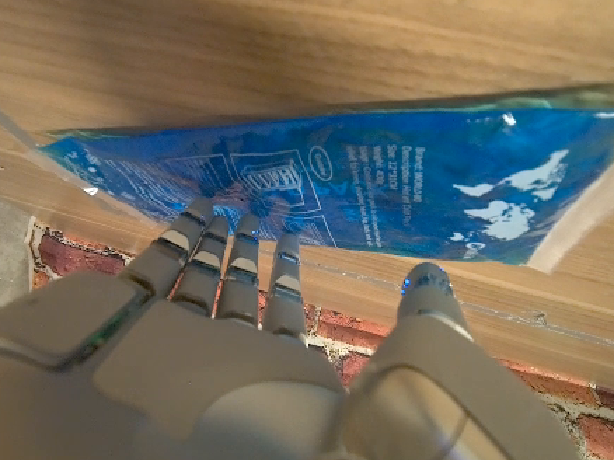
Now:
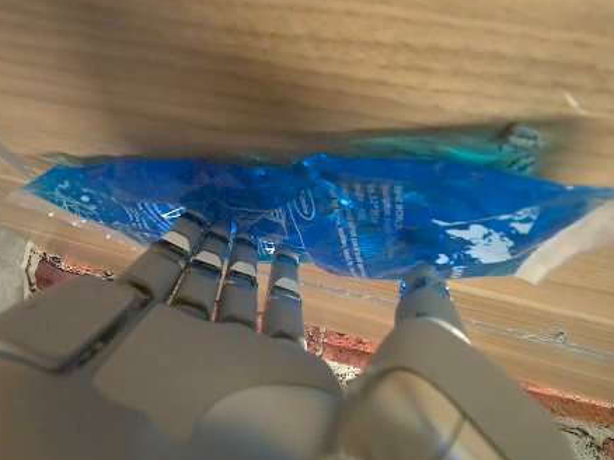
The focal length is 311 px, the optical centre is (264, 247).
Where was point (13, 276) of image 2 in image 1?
[17, 250]
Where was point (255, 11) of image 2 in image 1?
out of view
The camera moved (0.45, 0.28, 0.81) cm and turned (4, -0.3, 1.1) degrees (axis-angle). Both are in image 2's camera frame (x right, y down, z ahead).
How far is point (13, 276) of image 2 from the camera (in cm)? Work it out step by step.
Same point in image 1: (17, 250)
Lens distortion: small
Without the rotation = (17, 250) rotated by (-4, 0.3, -1.1) degrees = (19, 276)
Disparity in x = 19 − 13 = 6 px, too small to triangulate
Depth by eye ≈ 49.7 cm
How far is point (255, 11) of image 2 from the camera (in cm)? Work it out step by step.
Same point in image 1: out of view, so can't triangulate
Depth by eye ≈ 7.9 cm
